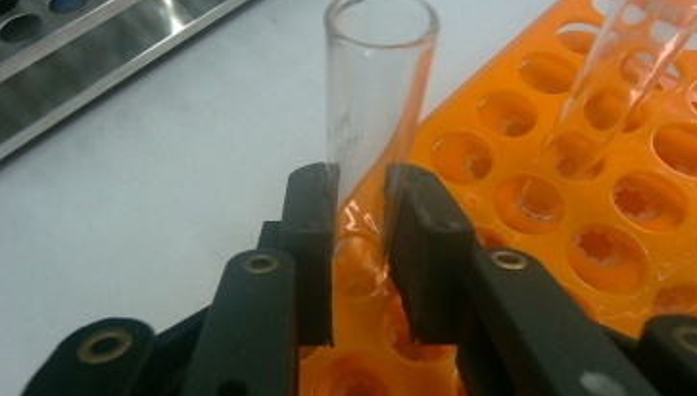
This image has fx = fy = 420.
Operator: Of the two, the leaning tube seen at (615, 60) and the orange rack seen at (596, 252), which one is farther back?
Robot: orange rack
Operator: Of the two, the spot at pixel (45, 308) and the spot at pixel (350, 162), which one is farther back?
Robot: spot at pixel (45, 308)
Operator: Of the two, the spot at pixel (651, 125) and the spot at pixel (29, 154), which one is farther back?
Robot: spot at pixel (29, 154)
